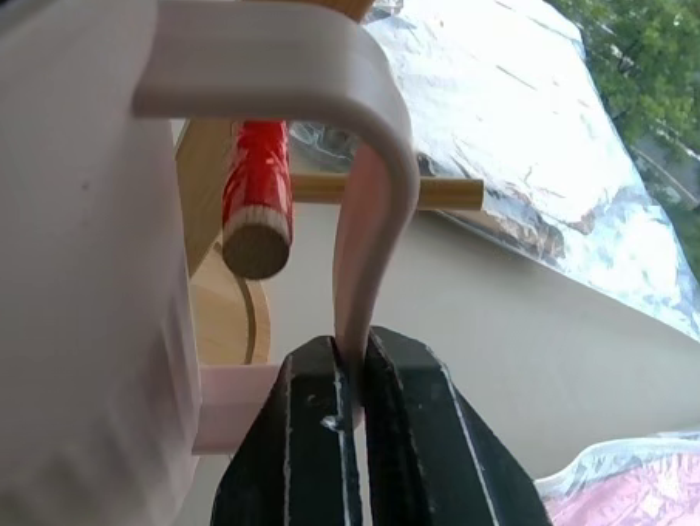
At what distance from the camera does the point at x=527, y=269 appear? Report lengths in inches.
Roughly 15.6 in from the viewpoint.
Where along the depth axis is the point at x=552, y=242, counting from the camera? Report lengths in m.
About 0.382 m from the camera.
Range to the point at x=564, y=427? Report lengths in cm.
34.2 cm or so.
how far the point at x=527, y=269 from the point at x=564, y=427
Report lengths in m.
0.101 m
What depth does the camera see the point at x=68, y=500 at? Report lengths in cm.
Roughly 8.2 cm from the viewpoint.
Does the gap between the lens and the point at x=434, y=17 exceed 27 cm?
Yes
